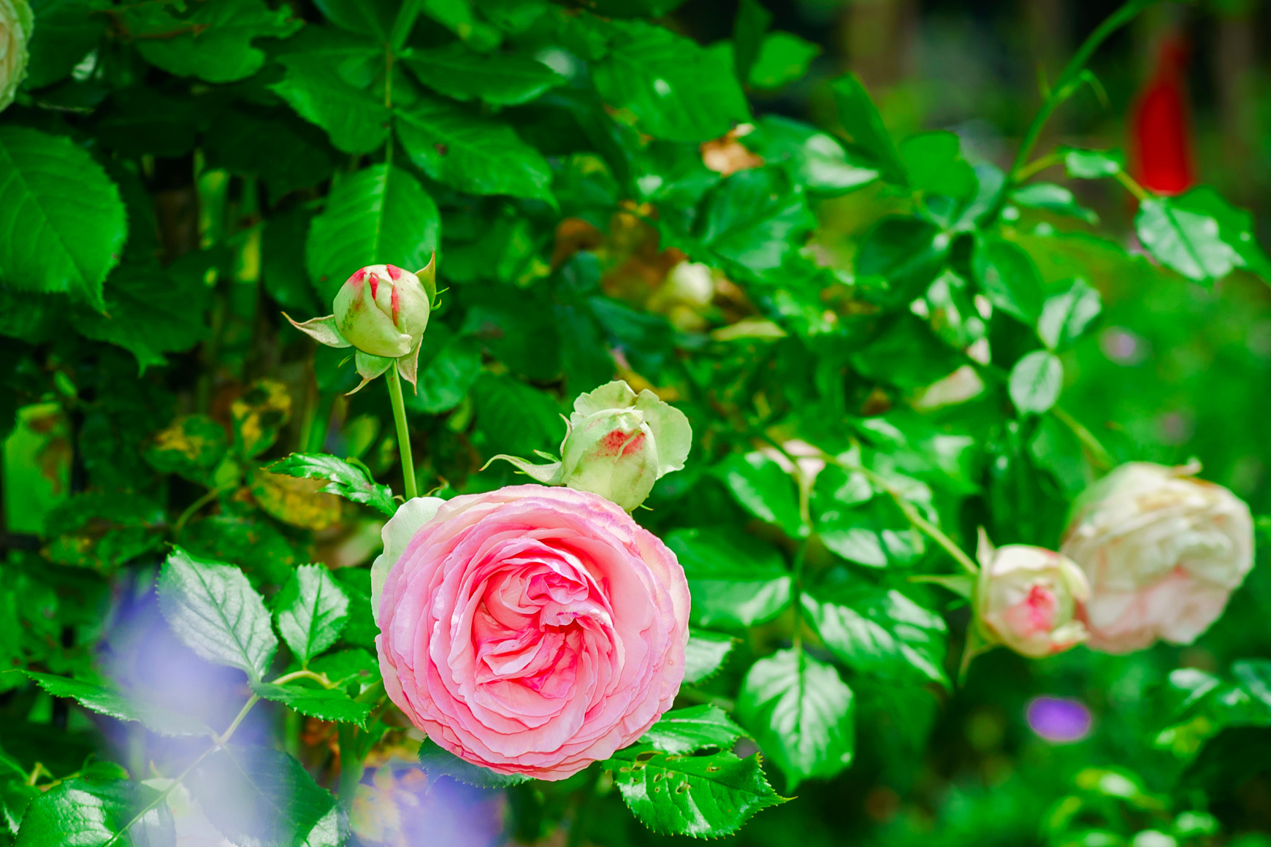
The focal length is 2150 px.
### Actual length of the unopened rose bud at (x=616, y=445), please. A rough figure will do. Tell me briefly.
Roughly 54 mm at its longest.

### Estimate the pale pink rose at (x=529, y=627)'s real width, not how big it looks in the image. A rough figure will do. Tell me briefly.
Looks like 86 mm.

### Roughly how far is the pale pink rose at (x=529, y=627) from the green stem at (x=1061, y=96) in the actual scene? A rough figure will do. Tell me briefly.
Roughly 378 mm.

